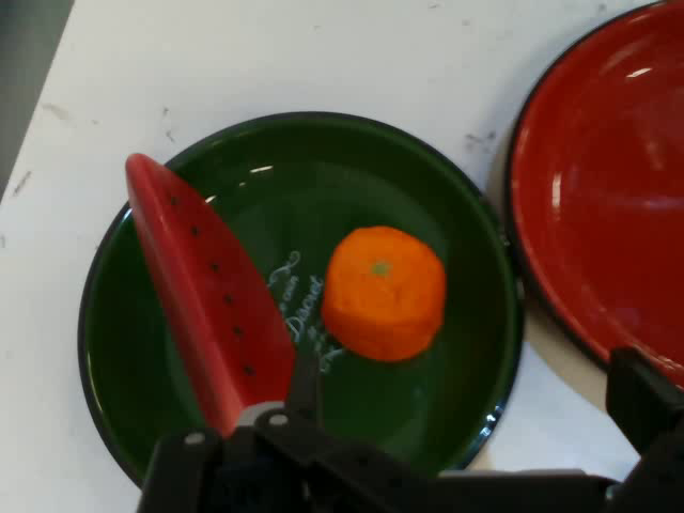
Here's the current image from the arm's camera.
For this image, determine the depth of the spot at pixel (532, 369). About 0.320 m.
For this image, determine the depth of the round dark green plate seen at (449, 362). About 0.323 m.
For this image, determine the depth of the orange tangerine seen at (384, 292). About 0.292 m.
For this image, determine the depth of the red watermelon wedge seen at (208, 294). About 0.269 m.
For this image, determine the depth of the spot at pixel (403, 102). About 0.386 m.
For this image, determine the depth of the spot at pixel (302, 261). About 0.356 m.
